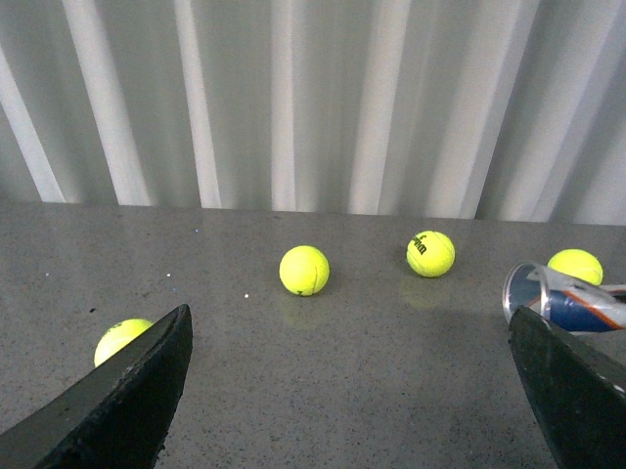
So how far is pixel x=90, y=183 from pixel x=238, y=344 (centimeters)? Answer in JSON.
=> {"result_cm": 51.5}
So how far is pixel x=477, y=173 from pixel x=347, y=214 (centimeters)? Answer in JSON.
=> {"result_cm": 24.5}
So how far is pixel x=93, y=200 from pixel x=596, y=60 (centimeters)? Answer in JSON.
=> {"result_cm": 90.8}
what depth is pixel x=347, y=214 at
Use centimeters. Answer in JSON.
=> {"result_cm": 75.3}
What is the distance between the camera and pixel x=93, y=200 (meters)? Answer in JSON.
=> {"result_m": 0.776}
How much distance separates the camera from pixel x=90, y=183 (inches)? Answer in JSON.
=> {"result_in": 29.8}
